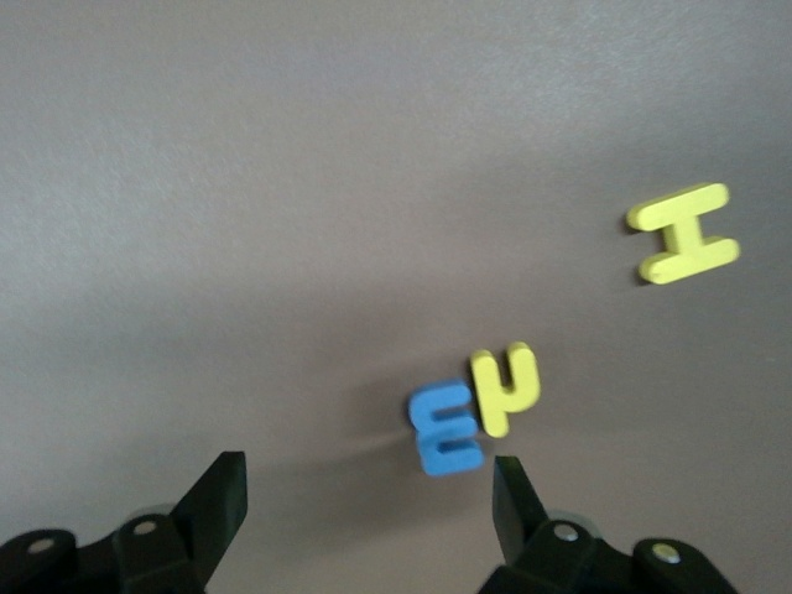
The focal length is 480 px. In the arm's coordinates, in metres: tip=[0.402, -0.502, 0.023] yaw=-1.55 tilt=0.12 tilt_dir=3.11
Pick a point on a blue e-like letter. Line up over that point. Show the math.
Blue e-like letter: pixel (447, 427)
Going straight down, the gripper lands at: (374, 439)
Gap right in the picture ≈ 0.029 m
Gap up in the picture ≈ 0.008 m
Picture right, in the arm's axes = (cos(yaw), sin(yaw)) = (cos(-1.55), sin(-1.55)) = (0.021, -1.000)
Picture up, in the arm's axes = (-sin(yaw), cos(yaw)) = (1.000, 0.021)
Move = gap right × picture right + gap up × picture up = 0.029 × (0.021, -1.000) + 0.008 × (1.000, 0.021) = (0.009, -0.029) m
New position = tip + move = (0.402, -0.502) + (0.009, -0.029) = (0.411, -0.531) m
Length of the move = √(0.009² + (-0.029)²) = 0.030 m
Lined up to begin with (within 0.02 m)? 0.030 ≥ 0.02, so no
